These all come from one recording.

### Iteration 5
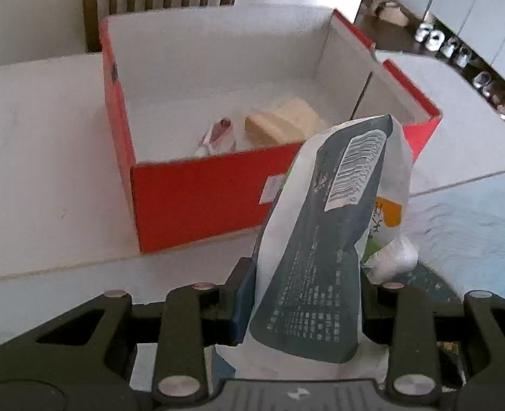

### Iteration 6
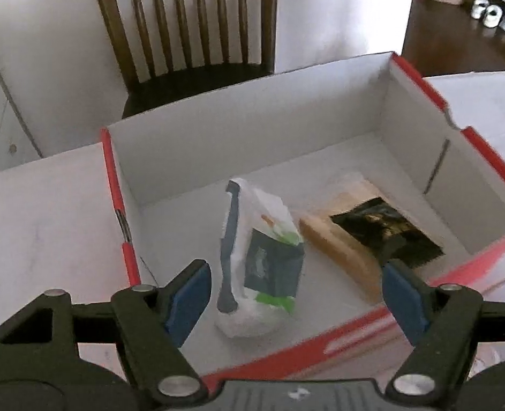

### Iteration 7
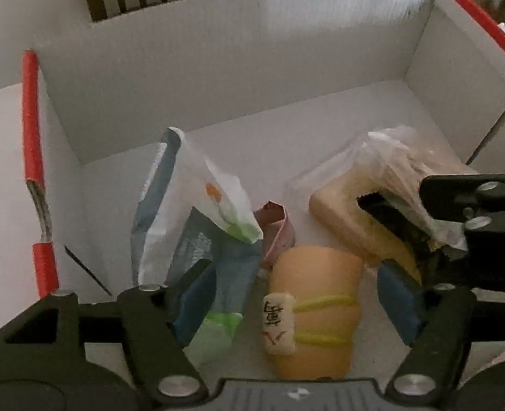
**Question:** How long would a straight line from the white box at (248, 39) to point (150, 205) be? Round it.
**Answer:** I'd say 12 cm.

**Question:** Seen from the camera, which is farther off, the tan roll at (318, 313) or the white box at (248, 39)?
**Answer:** The white box, I'd say.

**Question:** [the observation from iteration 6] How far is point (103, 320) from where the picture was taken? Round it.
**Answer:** The camera is 9 cm from point (103, 320).

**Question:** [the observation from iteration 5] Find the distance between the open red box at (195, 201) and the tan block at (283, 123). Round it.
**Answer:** approx 16 cm

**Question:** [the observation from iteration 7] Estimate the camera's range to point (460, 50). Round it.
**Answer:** That's 24 cm.

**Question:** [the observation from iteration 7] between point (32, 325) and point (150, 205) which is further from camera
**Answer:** That's point (150, 205).

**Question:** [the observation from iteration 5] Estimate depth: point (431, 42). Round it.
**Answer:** I'd say 233 cm.

